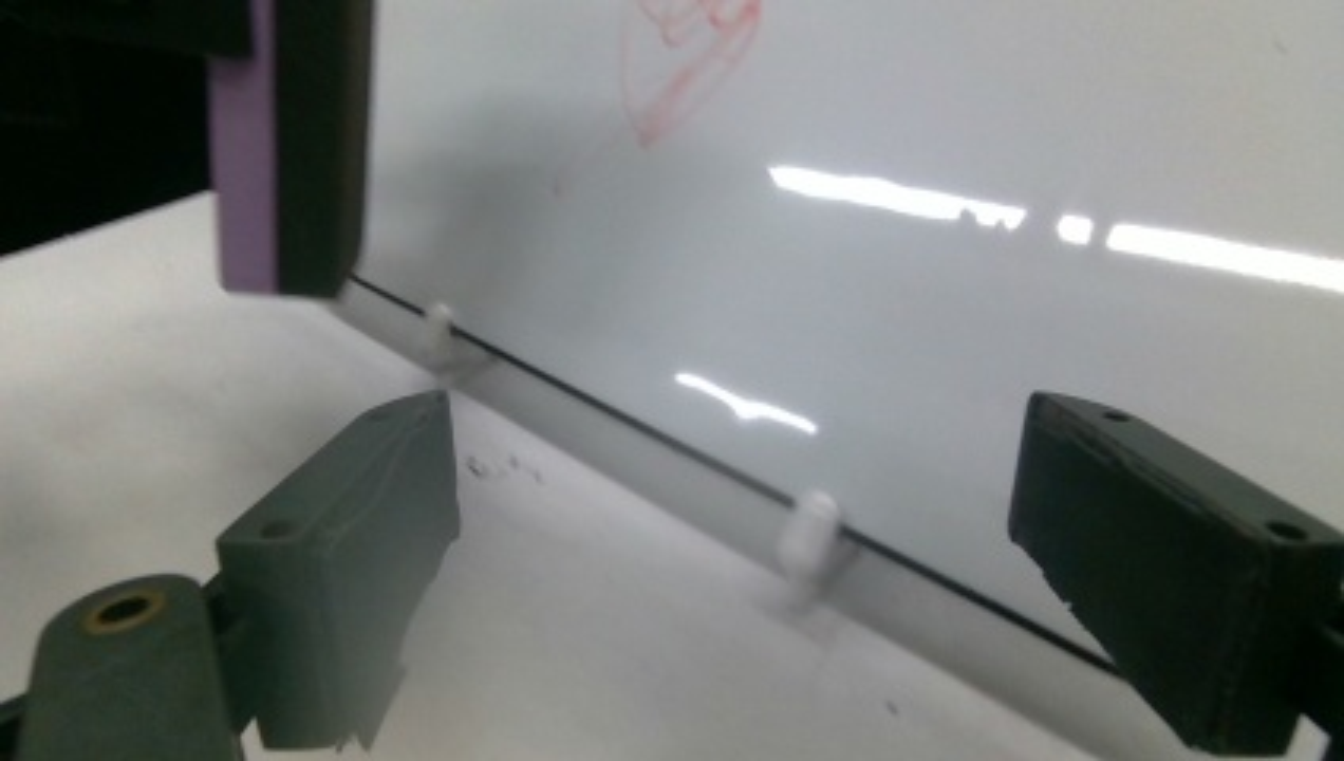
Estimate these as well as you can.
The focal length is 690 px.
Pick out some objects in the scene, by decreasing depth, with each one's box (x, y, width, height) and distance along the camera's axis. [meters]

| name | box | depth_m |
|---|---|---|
| white plastic clip | [418, 301, 35, 67] | 0.268 |
| whiteboard | [365, 0, 979, 644] | 0.190 |
| white plastic clip | [777, 491, 66, 111] | 0.180 |

